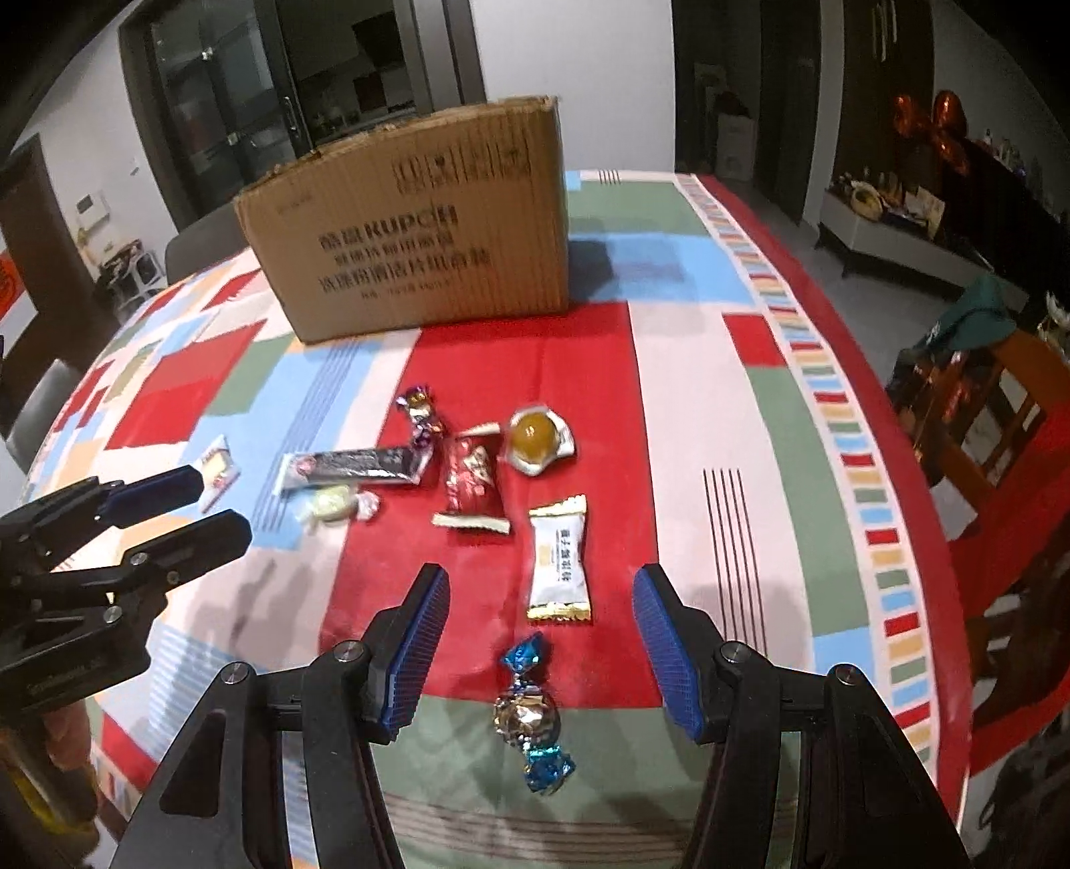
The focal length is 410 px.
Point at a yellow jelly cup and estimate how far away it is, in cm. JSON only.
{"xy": [535, 438], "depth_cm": 20.8}
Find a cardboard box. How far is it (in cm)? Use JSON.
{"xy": [416, 219], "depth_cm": 22.1}
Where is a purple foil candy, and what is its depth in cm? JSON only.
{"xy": [422, 412], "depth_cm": 22.2}
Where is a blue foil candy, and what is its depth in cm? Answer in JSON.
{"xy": [531, 716], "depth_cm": 12.9}
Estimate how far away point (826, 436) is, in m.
0.201
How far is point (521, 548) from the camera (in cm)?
18.7
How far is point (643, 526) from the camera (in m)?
0.187
